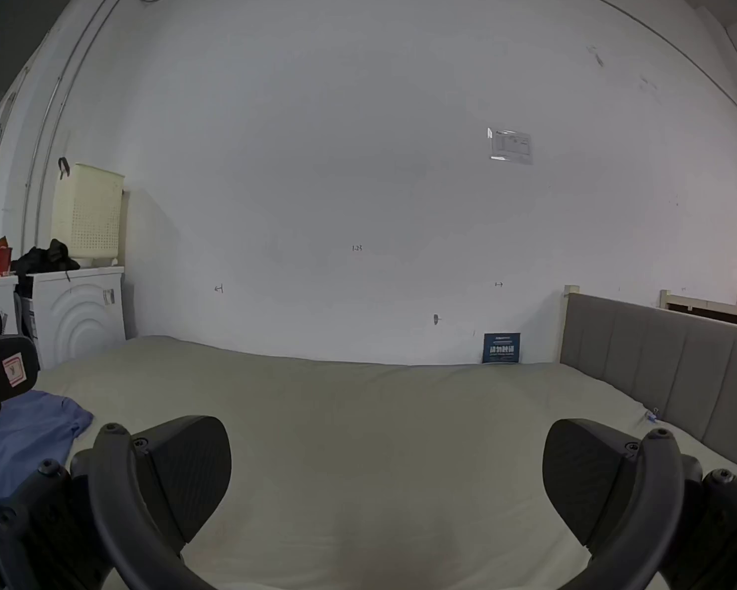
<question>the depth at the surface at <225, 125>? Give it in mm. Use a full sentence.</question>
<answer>The estimated depth of the surface at <225, 125> from the camera is 1111 mm.</answer>
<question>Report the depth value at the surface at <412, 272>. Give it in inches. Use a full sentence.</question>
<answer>The distance between the lens and the surface at <412, 272> is 44.5 in.</answer>
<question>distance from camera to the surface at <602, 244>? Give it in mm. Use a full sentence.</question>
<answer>The z-distance from the camera to the surface at <602, 244> is 1055 mm.</answer>
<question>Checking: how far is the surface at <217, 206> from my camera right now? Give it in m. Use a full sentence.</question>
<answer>From the lens, the surface at <217, 206> is about 1.155 m away.</answer>
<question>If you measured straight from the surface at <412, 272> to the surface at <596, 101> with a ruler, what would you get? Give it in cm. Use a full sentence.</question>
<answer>In the real scene, the surface at <412, 272> and the surface at <596, 101> are separated by 144.5 cm, point to point.</answer>
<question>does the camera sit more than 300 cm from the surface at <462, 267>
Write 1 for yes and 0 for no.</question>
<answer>0</answer>
